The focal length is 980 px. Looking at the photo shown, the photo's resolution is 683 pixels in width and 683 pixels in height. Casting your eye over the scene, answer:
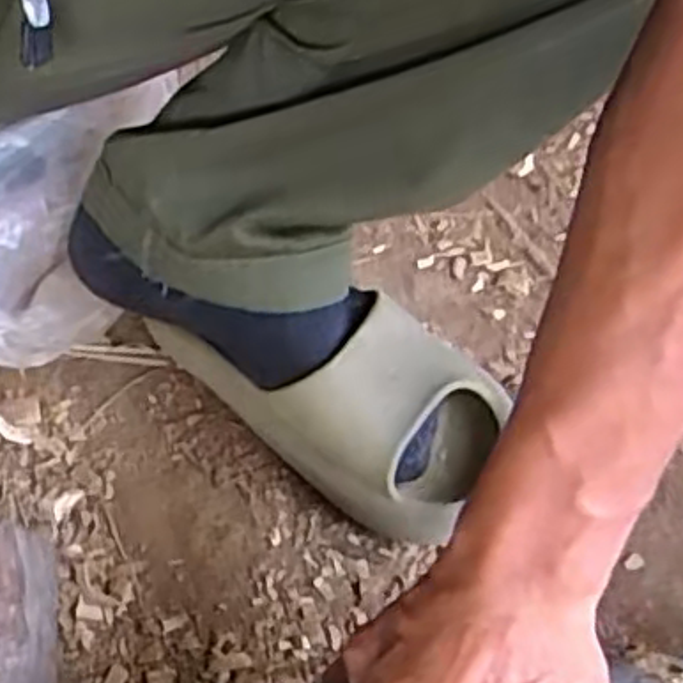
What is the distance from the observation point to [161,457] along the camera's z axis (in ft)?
1.746

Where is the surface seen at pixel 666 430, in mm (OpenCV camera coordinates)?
(102, 30, 333)

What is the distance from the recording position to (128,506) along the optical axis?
0.510 meters

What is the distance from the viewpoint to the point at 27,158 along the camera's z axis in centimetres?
51.1

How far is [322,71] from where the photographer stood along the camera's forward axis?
44.0cm

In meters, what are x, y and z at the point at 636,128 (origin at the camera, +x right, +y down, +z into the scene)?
(0.082, -0.059, 0.312)

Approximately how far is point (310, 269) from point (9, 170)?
0.162 meters

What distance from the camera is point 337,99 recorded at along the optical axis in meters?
0.441

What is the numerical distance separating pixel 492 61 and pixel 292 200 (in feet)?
0.322

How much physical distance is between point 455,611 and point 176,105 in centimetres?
28.3

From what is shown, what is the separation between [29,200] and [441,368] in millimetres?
233

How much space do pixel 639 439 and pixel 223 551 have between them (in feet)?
0.787

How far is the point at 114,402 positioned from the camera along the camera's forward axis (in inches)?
21.52

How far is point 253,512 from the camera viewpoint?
1.680 ft

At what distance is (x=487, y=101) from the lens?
0.431 meters

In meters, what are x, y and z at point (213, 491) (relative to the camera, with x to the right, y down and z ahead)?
(-0.069, 0.080, 0.520)

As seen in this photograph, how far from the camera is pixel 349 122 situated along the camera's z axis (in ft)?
1.452
